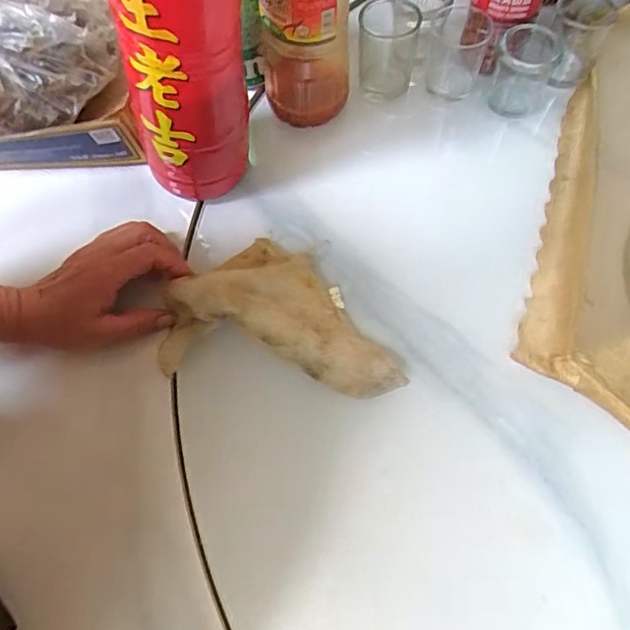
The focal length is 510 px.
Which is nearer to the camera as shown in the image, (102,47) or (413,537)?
(413,537)

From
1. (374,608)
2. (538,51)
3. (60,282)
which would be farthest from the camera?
(538,51)

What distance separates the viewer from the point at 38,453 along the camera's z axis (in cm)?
39.9

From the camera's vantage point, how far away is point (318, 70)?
44.3cm

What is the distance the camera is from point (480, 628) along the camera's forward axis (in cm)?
32.8

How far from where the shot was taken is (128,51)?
327 mm

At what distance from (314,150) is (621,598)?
1.416 ft

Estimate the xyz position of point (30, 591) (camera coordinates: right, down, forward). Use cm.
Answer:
(-20.2, 19.6, 36.5)

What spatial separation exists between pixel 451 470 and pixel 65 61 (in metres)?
0.476

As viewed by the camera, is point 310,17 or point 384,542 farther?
point 310,17

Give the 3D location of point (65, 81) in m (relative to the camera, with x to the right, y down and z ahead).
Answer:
(-0.223, -0.209, 0.460)

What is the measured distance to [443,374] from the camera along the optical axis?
0.398 meters

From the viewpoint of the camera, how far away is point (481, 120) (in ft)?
1.694

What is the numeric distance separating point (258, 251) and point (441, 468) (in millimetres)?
225

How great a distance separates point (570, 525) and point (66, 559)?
1.173 feet

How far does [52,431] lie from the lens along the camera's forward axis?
402mm

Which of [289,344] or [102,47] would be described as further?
[102,47]

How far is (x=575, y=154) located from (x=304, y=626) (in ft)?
1.460

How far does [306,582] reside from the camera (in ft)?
1.140

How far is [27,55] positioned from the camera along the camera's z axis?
44.3cm

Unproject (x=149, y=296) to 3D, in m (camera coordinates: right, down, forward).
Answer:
(-0.128, -0.014, 0.399)

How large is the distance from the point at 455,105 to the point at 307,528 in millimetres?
423

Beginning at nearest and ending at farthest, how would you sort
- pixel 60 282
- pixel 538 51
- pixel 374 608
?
pixel 374 608, pixel 60 282, pixel 538 51
